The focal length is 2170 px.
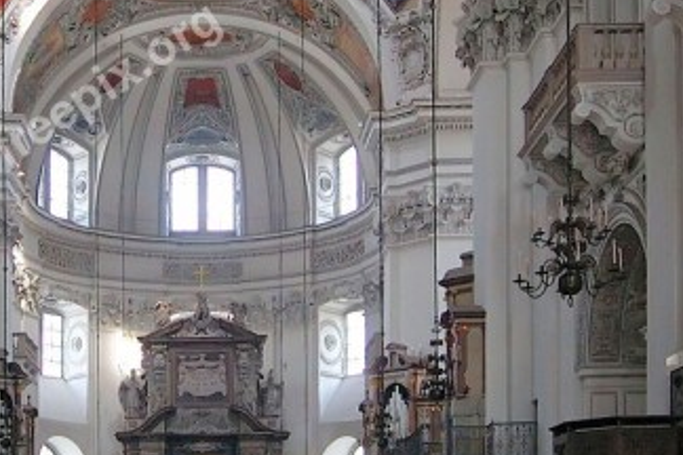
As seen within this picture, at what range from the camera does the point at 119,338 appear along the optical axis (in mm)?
49265

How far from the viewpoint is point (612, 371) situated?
75.2ft

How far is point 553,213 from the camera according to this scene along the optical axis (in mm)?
24751

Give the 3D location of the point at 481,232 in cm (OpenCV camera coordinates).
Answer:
(175, 6, 2740)

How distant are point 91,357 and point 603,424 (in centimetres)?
3250

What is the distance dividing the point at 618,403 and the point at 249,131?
92.5ft

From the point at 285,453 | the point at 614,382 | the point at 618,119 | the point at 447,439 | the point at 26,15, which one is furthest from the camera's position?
the point at 285,453

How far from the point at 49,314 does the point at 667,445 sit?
32.9 m

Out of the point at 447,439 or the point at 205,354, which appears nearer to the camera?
the point at 447,439

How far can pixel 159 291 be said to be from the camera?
50.1 metres

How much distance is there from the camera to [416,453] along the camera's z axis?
30.0 metres

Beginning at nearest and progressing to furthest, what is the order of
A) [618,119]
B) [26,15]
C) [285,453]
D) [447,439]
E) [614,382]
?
[618,119]
[614,382]
[447,439]
[26,15]
[285,453]

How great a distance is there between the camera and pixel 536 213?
25683 millimetres

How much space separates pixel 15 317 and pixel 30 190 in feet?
11.2

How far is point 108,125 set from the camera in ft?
164

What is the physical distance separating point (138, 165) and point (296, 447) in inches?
299

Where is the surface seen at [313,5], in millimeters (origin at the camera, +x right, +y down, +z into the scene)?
(-565, -4454, 43390)

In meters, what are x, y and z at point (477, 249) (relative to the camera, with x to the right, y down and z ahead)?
(1.73, 0.28, 27.93)

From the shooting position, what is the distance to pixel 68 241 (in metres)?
48.5

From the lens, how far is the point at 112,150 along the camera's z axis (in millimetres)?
50230

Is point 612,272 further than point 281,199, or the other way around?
point 281,199

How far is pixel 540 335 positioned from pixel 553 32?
3.49 m
